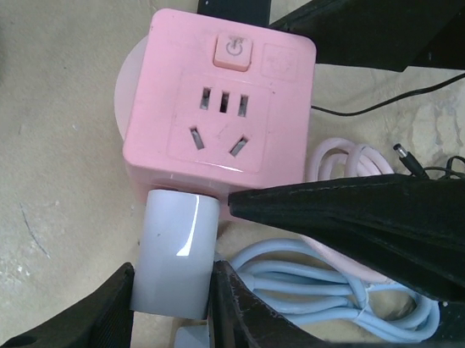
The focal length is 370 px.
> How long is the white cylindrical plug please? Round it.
4 cm
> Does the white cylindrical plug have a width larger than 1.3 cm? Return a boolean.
True
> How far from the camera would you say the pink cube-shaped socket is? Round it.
12 cm
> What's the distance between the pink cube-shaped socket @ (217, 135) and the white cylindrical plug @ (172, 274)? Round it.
5 cm
